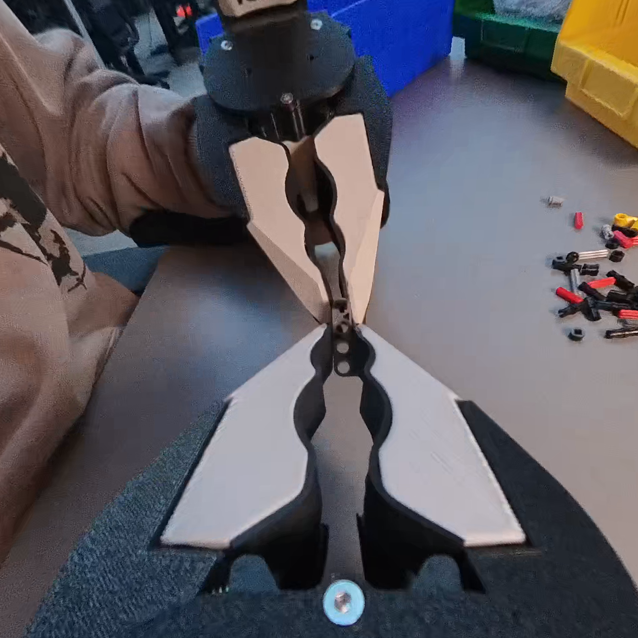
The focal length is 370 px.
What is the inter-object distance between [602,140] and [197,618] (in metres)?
0.443

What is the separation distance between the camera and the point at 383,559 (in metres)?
0.143

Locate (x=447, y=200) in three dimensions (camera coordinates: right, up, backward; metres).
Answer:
(0.113, 0.097, -0.322)

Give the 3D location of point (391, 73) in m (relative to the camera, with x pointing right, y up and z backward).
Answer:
(0.094, 0.292, -0.488)

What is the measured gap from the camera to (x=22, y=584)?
172 mm

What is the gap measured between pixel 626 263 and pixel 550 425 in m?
0.137

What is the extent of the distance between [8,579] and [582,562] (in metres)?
0.244

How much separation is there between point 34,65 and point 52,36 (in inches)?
1.45

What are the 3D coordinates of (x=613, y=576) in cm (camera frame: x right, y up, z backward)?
(4.7, -4.1, -5.0)

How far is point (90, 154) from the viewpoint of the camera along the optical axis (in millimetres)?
343

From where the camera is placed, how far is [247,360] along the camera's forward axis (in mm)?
243

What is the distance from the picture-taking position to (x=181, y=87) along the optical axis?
3.600 m

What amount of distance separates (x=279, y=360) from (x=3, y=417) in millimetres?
181

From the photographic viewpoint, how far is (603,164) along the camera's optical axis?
30.9 centimetres

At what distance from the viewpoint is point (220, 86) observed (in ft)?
0.629

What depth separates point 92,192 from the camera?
1.171 ft

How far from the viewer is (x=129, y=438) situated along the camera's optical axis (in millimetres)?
220
